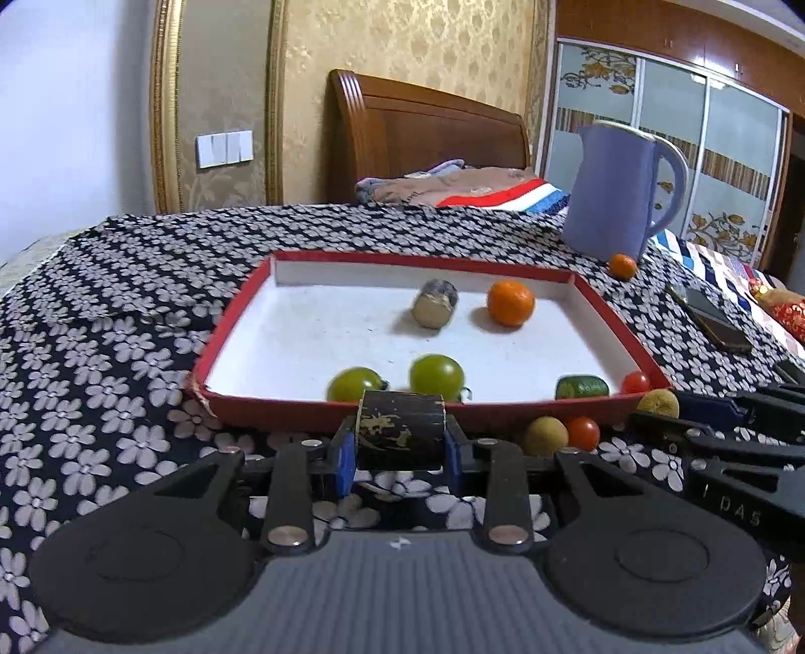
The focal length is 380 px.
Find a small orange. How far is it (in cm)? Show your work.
Location: (509, 301)
Edges: (488, 292), (531, 313)
Apparent span = sqrt((531 - 488)^2 + (313 - 292)^2) = 48 px
True span ≈ 4.3 cm
Depth = focal length * true span / apparent span = 380 * 4.3 / 48 = 34.0 cm
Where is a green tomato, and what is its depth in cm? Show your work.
Location: (434, 373)
Edges: (410, 368), (464, 383)
Apparent span = sqrt((464 - 410)^2 + (383 - 368)^2) = 56 px
True span ≈ 3.5 cm
Depth = focal length * true span / apparent span = 380 * 3.5 / 56 = 23.8 cm
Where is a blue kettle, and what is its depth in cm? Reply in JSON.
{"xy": [610, 208], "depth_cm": 51.6}
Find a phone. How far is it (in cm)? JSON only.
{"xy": [703, 312], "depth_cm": 40.0}
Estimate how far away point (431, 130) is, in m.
1.50
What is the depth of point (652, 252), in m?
0.64
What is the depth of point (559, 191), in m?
1.99
